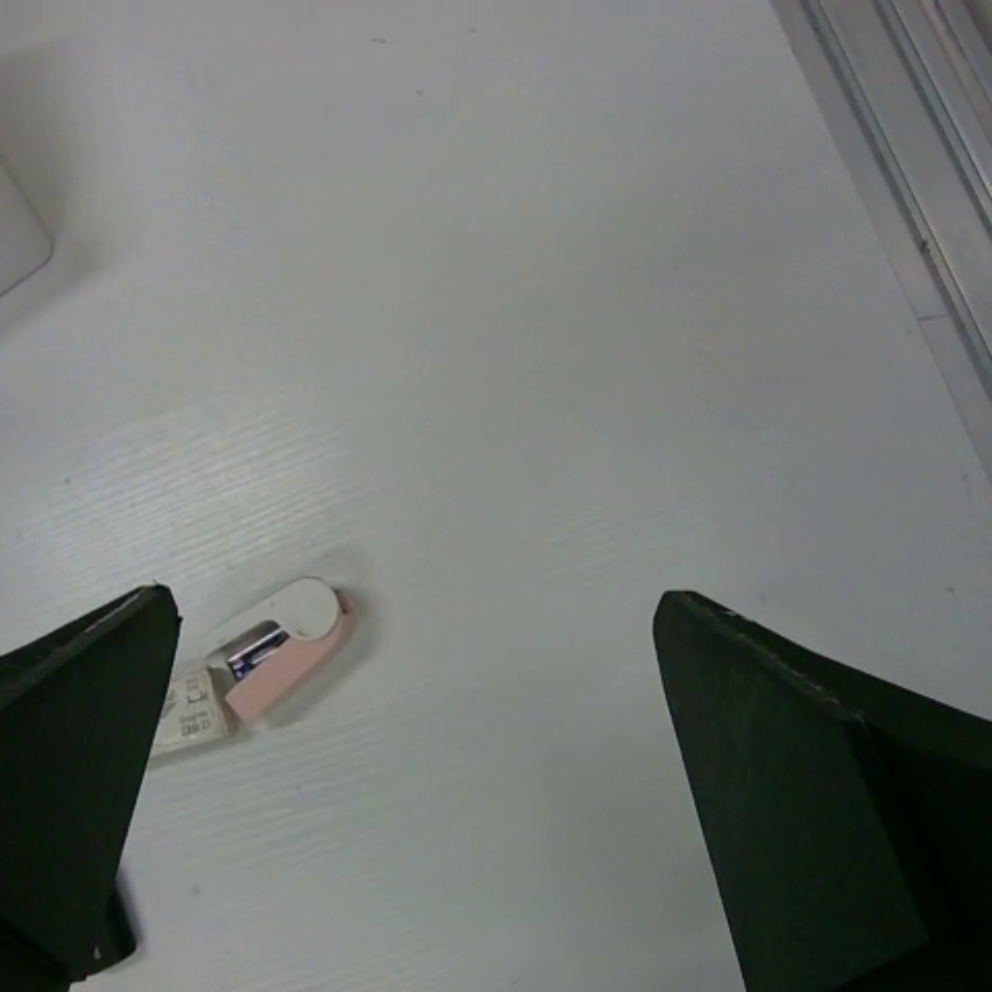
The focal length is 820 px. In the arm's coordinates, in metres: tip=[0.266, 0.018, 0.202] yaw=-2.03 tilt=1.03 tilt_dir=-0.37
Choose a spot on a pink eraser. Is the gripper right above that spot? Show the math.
Pink eraser: pixel (277, 645)
Where the gripper would land: (486, 621)
Offset right in the picture ≈ -0.085 m
Offset up in the picture ≈ -0.010 m
Picture right, in the arm's axes = (cos(yaw), sin(yaw)) = (cos(-2.03), sin(-2.03)) = (-0.443, -0.896)
Picture up, in the arm's axes = (-sin(yaw), cos(yaw)) = (0.896, -0.443)
Move = offset right * picture right + offset up * picture up = -0.085 * (-0.443, -0.896) + (-0.010) * (0.896, -0.443) = (0.029, 0.081) m
New position = tip + move = (0.266, 0.018) + (0.029, 0.081) = (0.295, 0.099) m
Length of the move = sqrt(0.029^2 + 0.081^2) = 0.086 m
Lined up (within 0.02 m)? 0.086 >= 0.02, so no
